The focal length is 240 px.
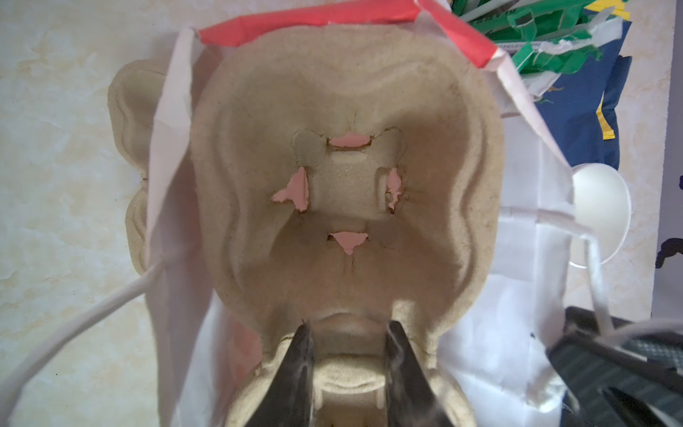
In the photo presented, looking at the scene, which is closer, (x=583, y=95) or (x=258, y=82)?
(x=258, y=82)

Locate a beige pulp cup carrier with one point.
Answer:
(347, 110)

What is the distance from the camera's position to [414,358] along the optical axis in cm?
7.4

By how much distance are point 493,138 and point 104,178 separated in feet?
1.306

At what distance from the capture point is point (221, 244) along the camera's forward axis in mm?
82

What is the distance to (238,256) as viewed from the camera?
0.086 m

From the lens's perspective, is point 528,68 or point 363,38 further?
point 528,68

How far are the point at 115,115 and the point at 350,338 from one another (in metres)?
0.291

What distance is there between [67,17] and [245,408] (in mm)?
426

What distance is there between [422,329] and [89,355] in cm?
42.6

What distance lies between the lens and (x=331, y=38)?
7.1 cm

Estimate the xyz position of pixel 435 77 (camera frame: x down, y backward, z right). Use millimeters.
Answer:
(-39, -79, 30)

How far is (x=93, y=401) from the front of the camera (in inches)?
11.94

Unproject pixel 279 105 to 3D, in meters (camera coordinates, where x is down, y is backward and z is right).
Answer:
(-0.033, -0.085, -0.023)

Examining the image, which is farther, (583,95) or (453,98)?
(583,95)

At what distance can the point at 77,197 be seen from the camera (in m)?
0.283

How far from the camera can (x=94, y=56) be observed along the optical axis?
27.6cm

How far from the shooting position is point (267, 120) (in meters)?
0.087
